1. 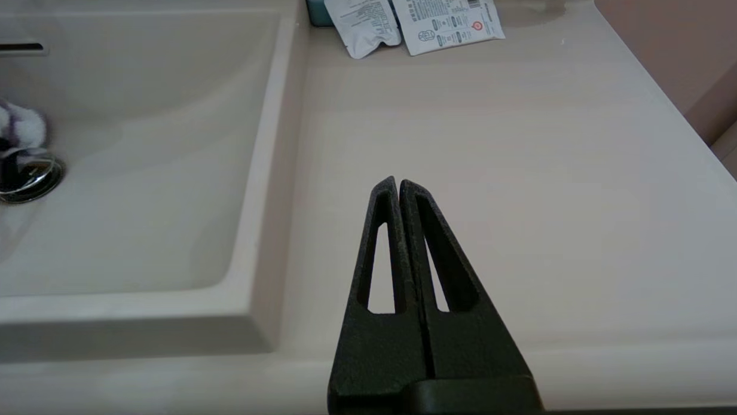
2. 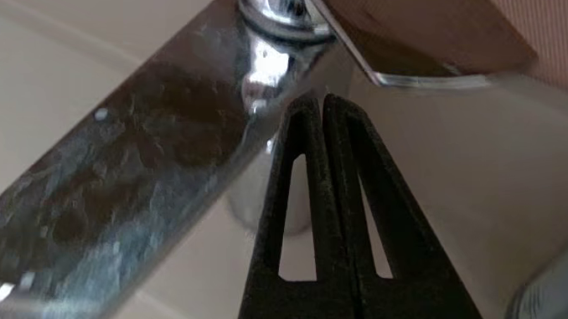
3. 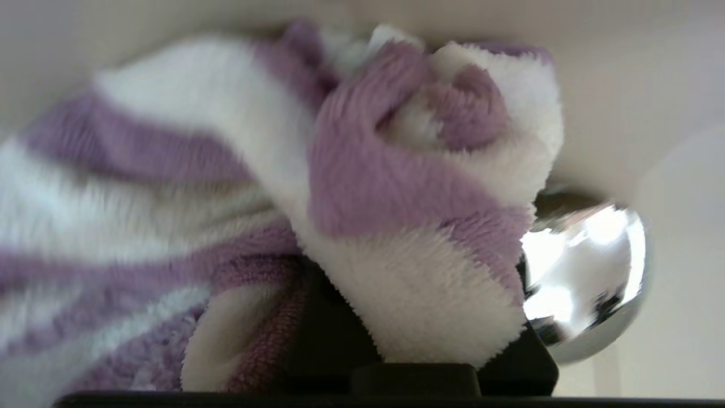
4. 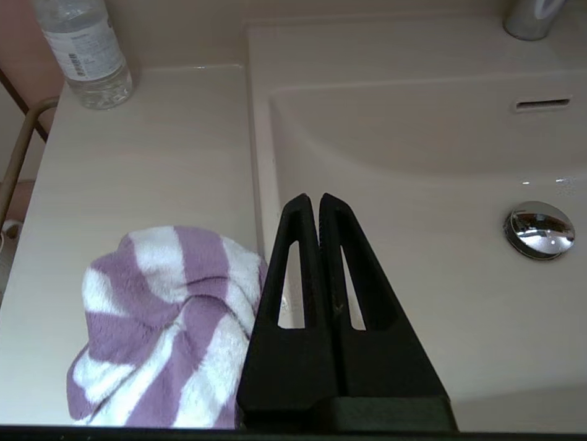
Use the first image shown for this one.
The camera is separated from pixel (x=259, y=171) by 0.276 m.
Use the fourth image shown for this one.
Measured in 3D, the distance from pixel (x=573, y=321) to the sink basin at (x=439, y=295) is 0.125 m.
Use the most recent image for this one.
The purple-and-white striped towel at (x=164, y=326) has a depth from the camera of 0.258 m.
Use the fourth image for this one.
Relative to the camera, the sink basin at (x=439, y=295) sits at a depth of 0.392 m.
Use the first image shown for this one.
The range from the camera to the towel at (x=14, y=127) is 0.441 m.
